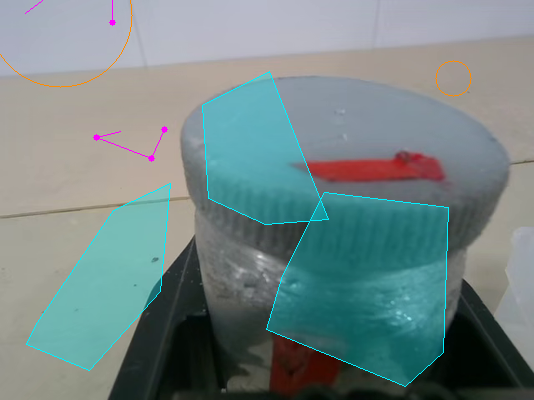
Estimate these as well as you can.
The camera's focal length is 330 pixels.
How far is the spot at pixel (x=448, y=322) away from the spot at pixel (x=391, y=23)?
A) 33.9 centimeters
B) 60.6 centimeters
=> B
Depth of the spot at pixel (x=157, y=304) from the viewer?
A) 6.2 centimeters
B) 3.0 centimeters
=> A
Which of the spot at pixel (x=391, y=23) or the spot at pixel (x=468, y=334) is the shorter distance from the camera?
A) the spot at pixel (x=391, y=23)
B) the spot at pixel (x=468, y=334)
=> B
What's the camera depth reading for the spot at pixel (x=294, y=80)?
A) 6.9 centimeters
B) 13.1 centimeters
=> A
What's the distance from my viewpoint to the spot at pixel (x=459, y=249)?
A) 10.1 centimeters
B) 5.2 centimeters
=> B
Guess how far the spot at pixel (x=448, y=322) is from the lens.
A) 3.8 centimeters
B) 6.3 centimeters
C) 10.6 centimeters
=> B
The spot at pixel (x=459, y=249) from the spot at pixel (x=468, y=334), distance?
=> 2.2 centimeters.
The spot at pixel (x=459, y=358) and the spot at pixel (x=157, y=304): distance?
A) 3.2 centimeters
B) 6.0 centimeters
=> B
